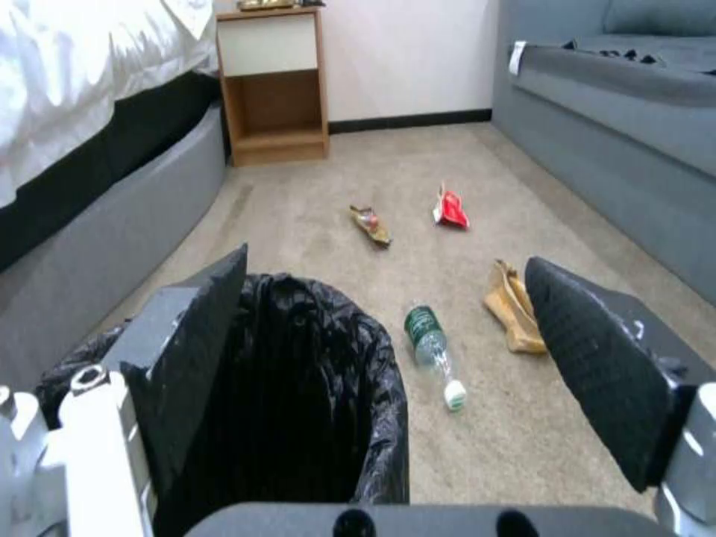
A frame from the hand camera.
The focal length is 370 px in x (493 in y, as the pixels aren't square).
The photo places the surface at x=302, y=64 at a depth of 4.6 feet.
Taking depth into account, the surface at x=251, y=96 and the surface at x=289, y=306 are 5.0 feet apart.
The surface at x=638, y=344 lies at a distance from the surface at x=481, y=112 of about 6.3 feet.
In this photo, of the surface at x=638, y=344 and the surface at x=508, y=51, the more distant one is the surface at x=508, y=51.
The camera depth at the surface at x=497, y=48 is 5.6 feet.
Depth comparison of the surface at x=289, y=306 and the surface at x=481, y=112: the farther is the surface at x=481, y=112.
